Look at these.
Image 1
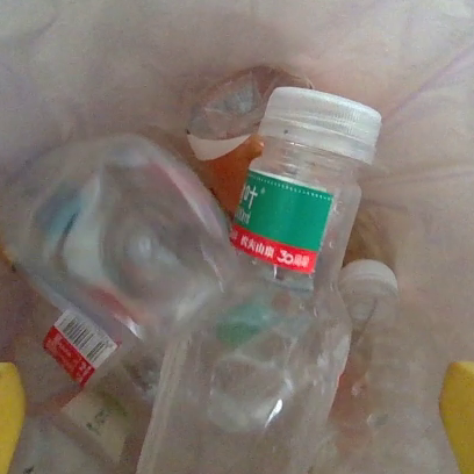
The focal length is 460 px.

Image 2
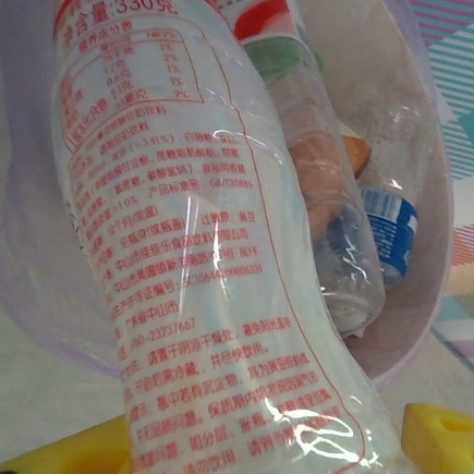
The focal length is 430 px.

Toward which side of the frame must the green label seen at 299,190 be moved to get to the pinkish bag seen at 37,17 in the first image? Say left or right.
Left

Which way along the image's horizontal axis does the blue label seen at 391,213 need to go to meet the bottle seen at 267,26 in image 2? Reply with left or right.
Left

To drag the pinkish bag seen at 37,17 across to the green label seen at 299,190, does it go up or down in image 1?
Down

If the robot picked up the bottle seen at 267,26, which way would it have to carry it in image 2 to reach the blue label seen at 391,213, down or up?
Down

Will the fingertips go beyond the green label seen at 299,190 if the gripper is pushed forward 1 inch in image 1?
No

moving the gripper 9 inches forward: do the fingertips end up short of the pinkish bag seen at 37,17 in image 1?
No

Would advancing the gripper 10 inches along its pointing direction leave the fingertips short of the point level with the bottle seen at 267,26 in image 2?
No

